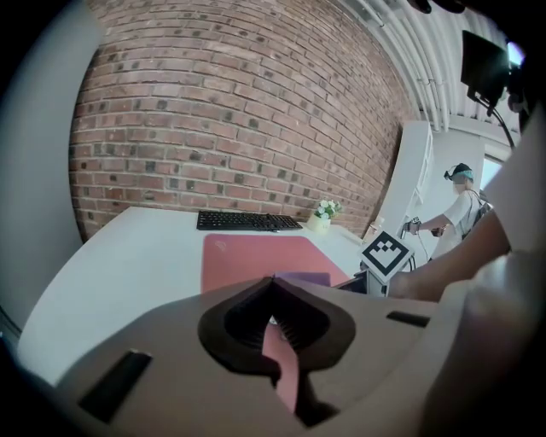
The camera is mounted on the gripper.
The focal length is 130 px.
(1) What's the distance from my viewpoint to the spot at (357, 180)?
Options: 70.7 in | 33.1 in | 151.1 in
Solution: 33.1 in
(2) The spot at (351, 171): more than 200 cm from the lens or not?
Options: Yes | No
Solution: No
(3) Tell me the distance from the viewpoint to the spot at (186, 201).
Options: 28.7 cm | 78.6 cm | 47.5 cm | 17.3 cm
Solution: 47.5 cm
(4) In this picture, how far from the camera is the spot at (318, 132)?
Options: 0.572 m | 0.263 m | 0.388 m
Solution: 0.572 m
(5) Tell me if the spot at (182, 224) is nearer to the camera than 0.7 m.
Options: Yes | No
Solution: Yes
